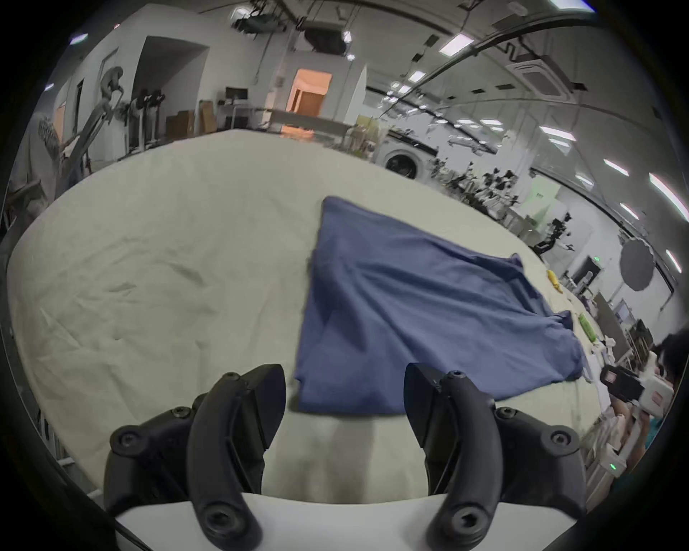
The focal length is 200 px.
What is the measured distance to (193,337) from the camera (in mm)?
114

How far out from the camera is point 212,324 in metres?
0.127

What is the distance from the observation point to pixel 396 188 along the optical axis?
597mm

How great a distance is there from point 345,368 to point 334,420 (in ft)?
0.128

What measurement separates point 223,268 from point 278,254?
0.193 feet

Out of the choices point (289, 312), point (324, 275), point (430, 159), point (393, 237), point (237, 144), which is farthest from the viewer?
point (430, 159)

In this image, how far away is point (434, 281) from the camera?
245mm

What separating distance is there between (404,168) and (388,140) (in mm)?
366

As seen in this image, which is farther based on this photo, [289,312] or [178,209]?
[178,209]

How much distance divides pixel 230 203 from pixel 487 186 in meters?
6.520

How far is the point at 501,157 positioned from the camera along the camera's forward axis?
481.5 cm

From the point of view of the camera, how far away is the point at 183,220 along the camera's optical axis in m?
0.190

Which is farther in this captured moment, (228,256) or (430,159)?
(430,159)

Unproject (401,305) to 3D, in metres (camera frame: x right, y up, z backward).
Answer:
(0.060, -0.031, -0.210)

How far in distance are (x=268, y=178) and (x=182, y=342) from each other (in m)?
0.342

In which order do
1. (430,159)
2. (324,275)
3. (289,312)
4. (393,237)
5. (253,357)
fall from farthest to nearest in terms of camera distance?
(430,159)
(393,237)
(324,275)
(289,312)
(253,357)

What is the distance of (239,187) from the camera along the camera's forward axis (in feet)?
0.954

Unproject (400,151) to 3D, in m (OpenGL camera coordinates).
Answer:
(0.569, 1.279, -1.780)

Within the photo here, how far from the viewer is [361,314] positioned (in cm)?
17.3

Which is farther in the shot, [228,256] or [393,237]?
[393,237]

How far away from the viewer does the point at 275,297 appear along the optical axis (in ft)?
0.543

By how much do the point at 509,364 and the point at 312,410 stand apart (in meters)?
0.254

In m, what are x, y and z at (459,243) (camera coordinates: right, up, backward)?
(0.272, 0.078, -0.429)
